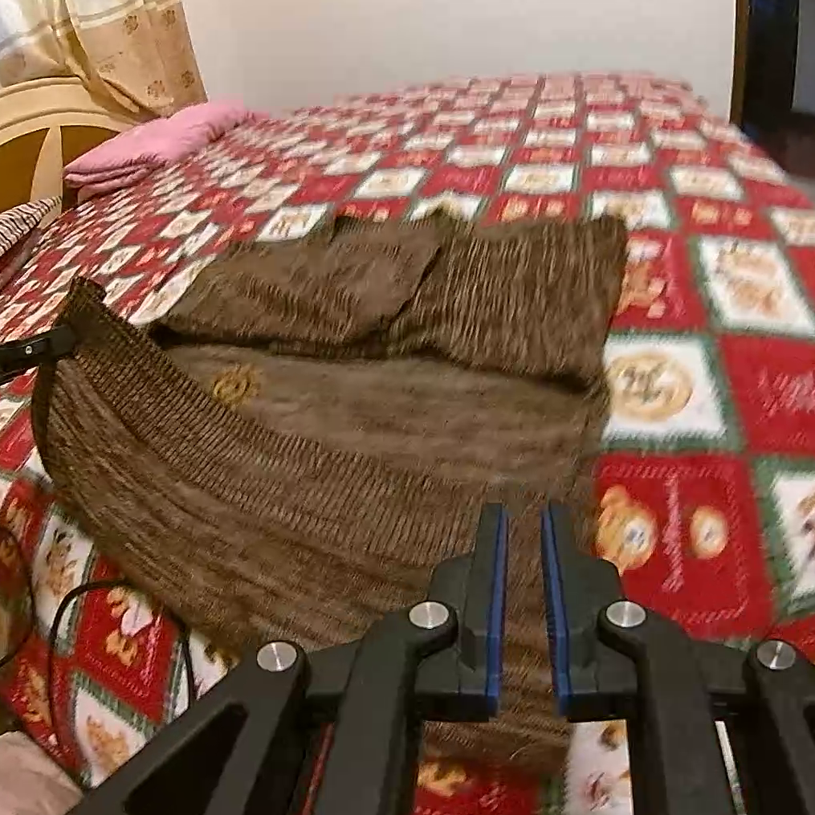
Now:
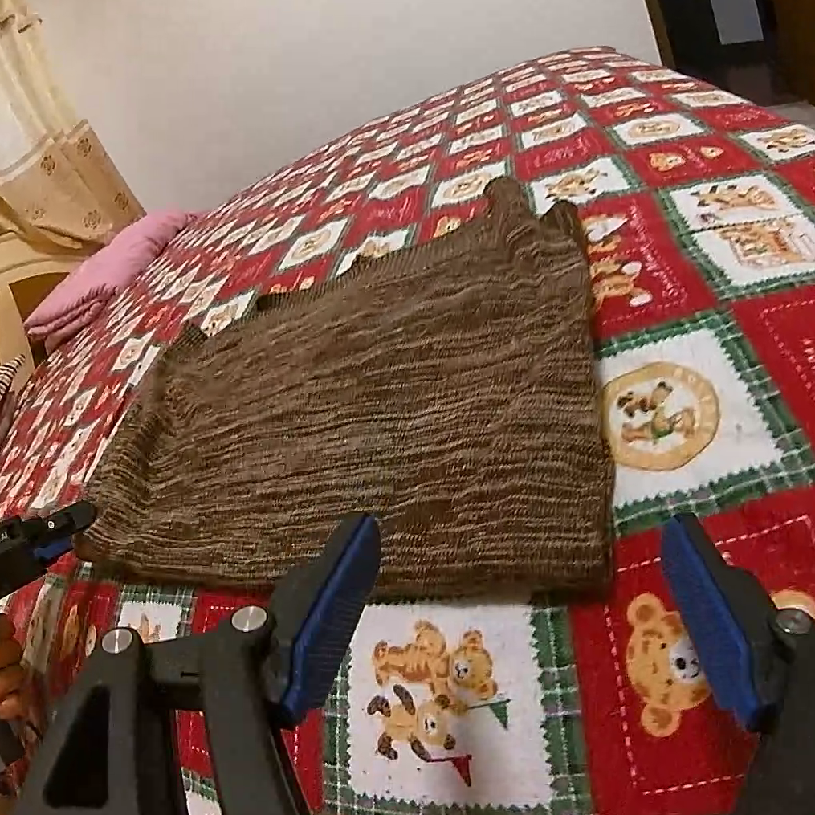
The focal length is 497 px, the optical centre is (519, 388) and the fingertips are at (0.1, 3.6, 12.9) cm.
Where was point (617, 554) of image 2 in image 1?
[602, 463]
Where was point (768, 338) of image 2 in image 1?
[736, 362]
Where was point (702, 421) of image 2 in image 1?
[677, 398]
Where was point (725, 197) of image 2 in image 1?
[740, 257]
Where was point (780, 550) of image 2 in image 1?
[708, 487]
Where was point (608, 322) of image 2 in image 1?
[628, 320]
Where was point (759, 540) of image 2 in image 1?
[695, 479]
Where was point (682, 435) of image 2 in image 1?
[661, 403]
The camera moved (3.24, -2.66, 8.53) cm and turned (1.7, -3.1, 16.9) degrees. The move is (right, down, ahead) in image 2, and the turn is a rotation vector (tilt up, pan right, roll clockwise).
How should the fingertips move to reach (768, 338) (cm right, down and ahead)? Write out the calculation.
Match in image 1: (736, 362)
Lens distortion: too large to triangulate
Estimated depth ≈ 19.6 cm
Right of the camera ≈ 10.8 cm
Down from the camera ≈ -2.2 cm
Offset = (right, down, depth) − fingertips = (10.8, -2.2, 19.6) − (0.1, 3.6, 12.9) = (10.7, -5.8, 6.7) cm
If I closed now, would that point be between the fingertips? no
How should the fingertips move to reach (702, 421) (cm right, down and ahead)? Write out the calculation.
Match in image 1: (677, 398)
Lens distortion: too large to triangulate
Estimated depth ≈ 18.0 cm
Right of the camera ≈ 7.0 cm
Down from the camera ≈ 1.3 cm
Offset = (right, down, depth) − fingertips = (7.0, 1.3, 18.0) − (0.1, 3.6, 12.9) = (6.9, -2.3, 5.1) cm
If I closed now, would that point be between the fingertips? no
